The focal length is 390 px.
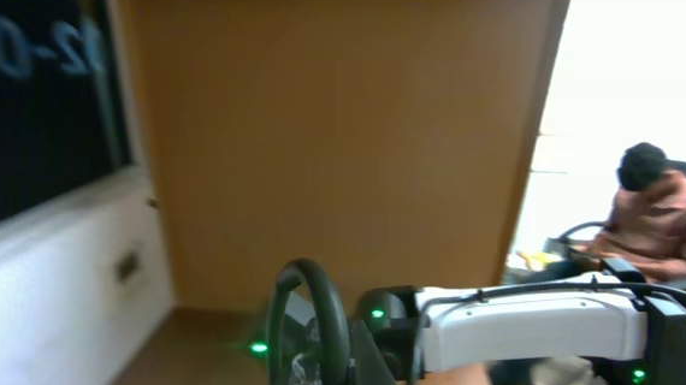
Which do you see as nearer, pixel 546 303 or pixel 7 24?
pixel 546 303

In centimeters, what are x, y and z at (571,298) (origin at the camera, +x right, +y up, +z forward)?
(19.2, -9.0, 32.5)

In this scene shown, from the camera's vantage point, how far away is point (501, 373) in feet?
5.973

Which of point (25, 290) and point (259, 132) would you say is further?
point (259, 132)

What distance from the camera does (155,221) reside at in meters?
0.954

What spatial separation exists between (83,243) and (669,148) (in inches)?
110.77

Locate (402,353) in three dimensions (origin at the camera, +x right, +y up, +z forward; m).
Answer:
(0.051, -0.138, 0.331)

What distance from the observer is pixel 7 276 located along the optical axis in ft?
1.879

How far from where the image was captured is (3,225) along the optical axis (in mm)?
620

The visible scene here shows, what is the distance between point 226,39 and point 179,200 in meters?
0.399

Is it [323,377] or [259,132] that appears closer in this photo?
[323,377]

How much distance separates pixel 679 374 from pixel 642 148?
174.2 centimetres

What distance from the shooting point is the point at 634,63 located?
209.5 centimetres

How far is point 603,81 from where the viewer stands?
2147 mm

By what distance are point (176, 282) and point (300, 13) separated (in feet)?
2.448

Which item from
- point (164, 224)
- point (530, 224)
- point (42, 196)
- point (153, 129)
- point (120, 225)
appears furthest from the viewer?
point (530, 224)

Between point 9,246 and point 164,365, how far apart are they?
1.392 feet

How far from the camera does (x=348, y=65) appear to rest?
790 millimetres

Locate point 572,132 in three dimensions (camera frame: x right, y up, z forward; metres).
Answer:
(1.337, 0.347, 2.270)

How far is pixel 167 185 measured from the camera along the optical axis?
939 millimetres

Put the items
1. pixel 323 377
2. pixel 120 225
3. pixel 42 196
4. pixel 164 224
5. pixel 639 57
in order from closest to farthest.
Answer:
pixel 323 377, pixel 42 196, pixel 120 225, pixel 164 224, pixel 639 57

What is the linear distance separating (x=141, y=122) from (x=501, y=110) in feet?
2.571

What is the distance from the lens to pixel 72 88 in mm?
755
